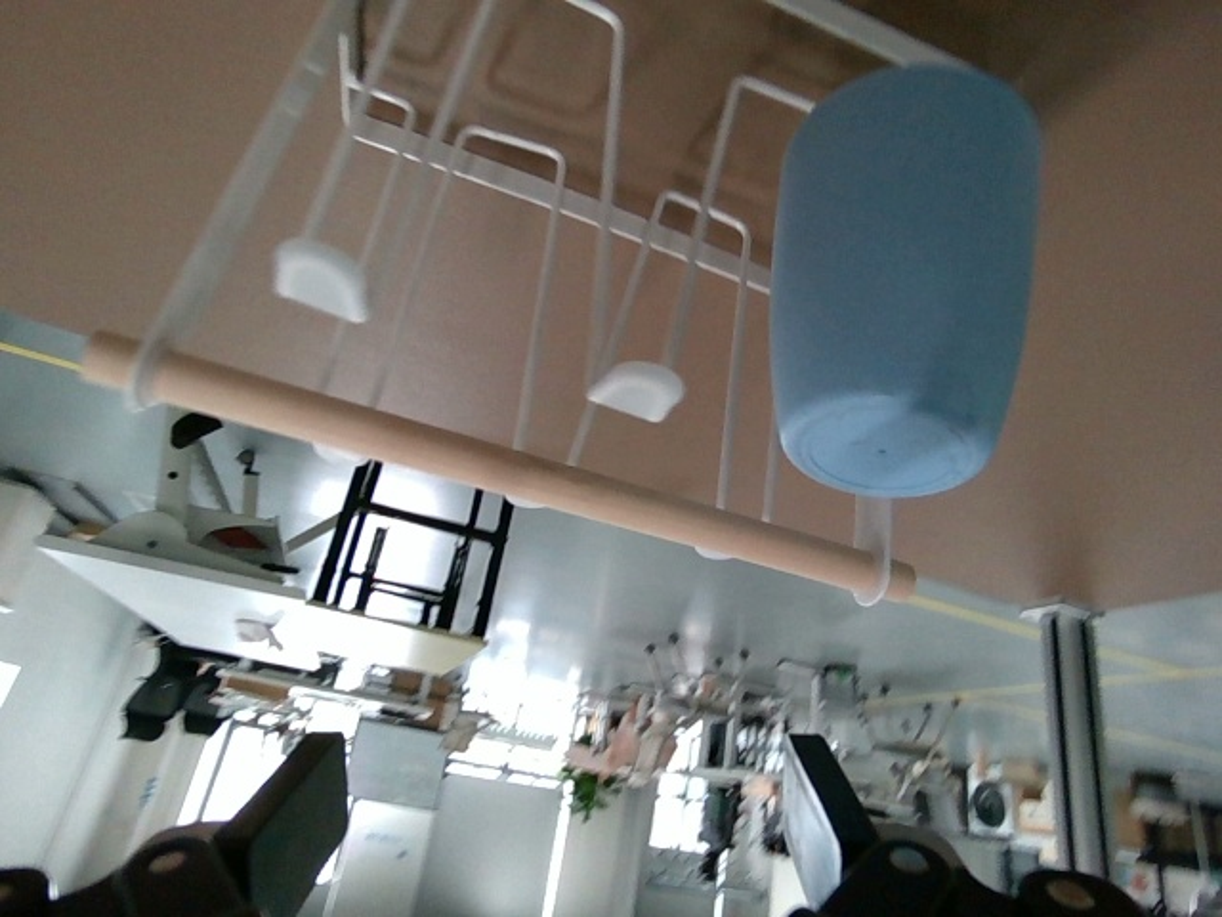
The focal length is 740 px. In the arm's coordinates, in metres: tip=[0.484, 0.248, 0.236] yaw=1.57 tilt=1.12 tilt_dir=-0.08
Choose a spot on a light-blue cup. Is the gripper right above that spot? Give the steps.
Light-blue cup: at (898, 287)
Going straight down, the gripper lands at: (624, 406)
Offset right in the picture ≈ 0.064 m
Offset up in the picture ≈ 0.020 m
Picture right, in the arm's axes = (cos(yaw), sin(yaw)) = (cos(1.57), sin(1.57)) = (0.001, 1.000)
Picture up, in the arm's axes = (-sin(yaw), cos(yaw)) = (-1.000, 0.001)
Move = offset right · picture right + offset up · picture up = 0.064 · (0.001, 1.000) + 0.020 · (-1.000, 0.001) = (-0.020, 0.064) m
Goal = tip + move = (0.484, 0.248) + (-0.020, 0.064) = (0.464, 0.312) m
Length of the move = √((-0.020)² + 0.064²) = 0.067 m
Lined up (within 0.02 m)? 0.067 ≥ 0.02, so no
